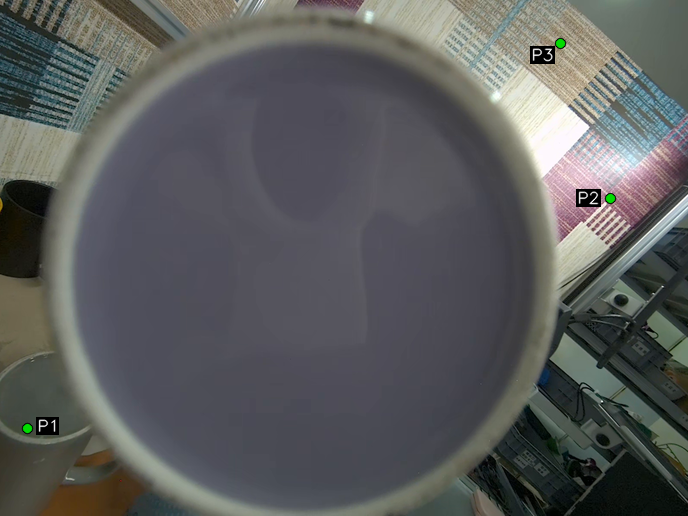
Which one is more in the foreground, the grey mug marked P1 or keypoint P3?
Should be the grey mug marked P1.
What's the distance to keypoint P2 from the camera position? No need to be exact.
69 cm or so.
